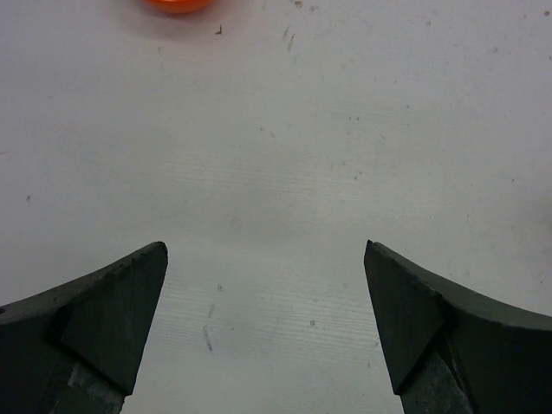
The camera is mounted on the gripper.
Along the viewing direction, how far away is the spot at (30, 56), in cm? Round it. Roughly 32 centimeters.
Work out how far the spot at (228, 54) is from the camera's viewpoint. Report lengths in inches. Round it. Roughly 13 inches.
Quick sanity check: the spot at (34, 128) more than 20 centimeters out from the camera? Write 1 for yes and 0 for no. 1
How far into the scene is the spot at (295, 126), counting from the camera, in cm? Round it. Roughly 33 centimeters.
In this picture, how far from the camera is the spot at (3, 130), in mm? Roughly 310 millimeters.
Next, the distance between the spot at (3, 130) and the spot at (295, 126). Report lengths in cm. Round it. Roughly 27 centimeters.
